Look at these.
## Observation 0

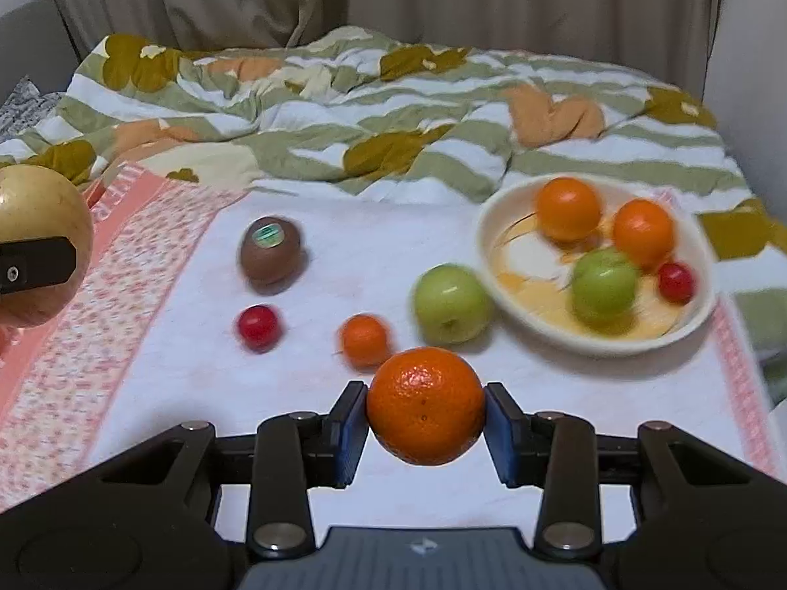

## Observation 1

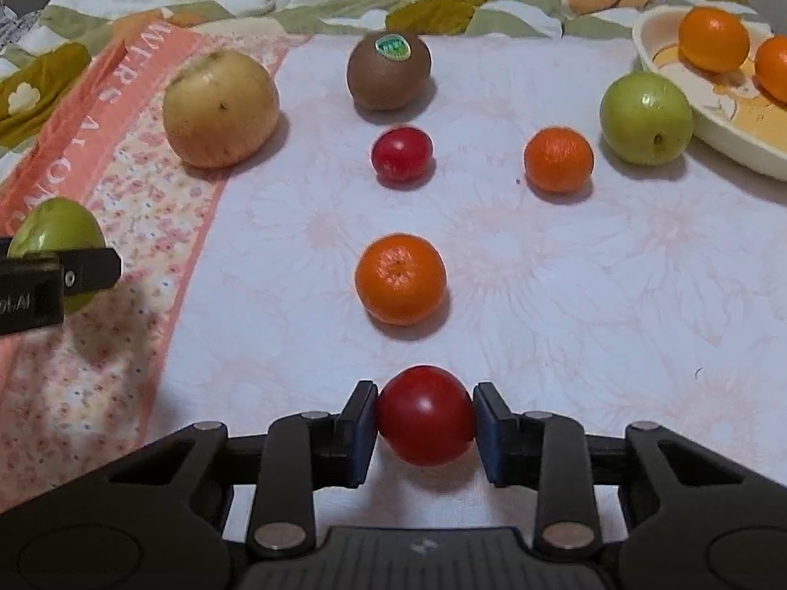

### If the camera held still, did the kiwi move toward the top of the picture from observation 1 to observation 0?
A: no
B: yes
A: no

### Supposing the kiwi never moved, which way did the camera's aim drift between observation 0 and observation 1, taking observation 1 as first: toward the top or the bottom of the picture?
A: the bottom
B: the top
B: the top

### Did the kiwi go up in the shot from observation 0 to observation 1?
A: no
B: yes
B: yes

